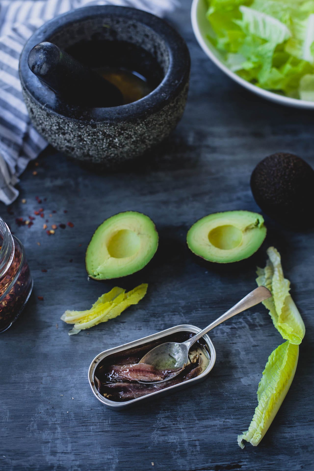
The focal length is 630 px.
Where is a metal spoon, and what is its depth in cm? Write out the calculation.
Location: (180, 350)
Edges: (138, 381), (267, 289)
Size in the image = √((267 − 138)² + (381 − 289)²) = 158 px
Real size ≈ 13.1 cm
Depth = focal length × real size / size in the image = 630 × 13.1 / 158 = 52.2 cm
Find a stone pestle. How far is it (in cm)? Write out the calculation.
Location: (72, 77)
Edges: (29, 52), (119, 105)
Size in the image = √((119 − 29)² + (105 − 52)²) = 104 px
Real size ≈ 8.7 cm
Depth = focal length × real size / size in the image = 630 × 8.7 / 104 = 52.7 cm
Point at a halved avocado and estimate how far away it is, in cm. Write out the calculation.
Location: (227, 236)
Edges: (187, 243), (265, 229)
Size in the image = √((265 − 187)² + (243 − 229)²) = 79 px
Real size ≈ 7.1 cm
Depth = focal length × real size / size in the image = 630 × 7.1 / 79 = 56.6 cm
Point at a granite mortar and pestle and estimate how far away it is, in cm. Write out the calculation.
Location: (95, 97)
Edges: (22, 90), (189, 73)
Size in the image = √((189 − 22)² + (90 − 73)²) = 168 px
Real size ≈ 15.0 cm
Depth = focal length × real size / size in the image = 630 × 15.0 / 168 = 56.2 cm
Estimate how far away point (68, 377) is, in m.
0.524
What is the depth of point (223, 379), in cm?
52.4
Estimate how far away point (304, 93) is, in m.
0.655
